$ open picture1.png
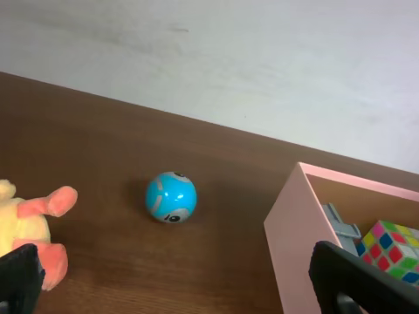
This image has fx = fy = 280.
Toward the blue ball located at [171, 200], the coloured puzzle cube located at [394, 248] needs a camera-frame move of 10.0 inches to the left, 2.2 inches up and 0.4 inches back.
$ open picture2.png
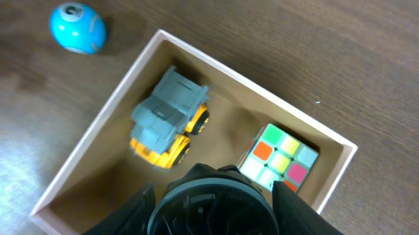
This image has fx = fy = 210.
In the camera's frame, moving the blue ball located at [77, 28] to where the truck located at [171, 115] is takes 4.7 inches to the right, 4.1 inches down and 1.8 inches back.
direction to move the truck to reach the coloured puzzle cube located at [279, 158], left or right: right
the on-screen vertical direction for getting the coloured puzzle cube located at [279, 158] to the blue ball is up
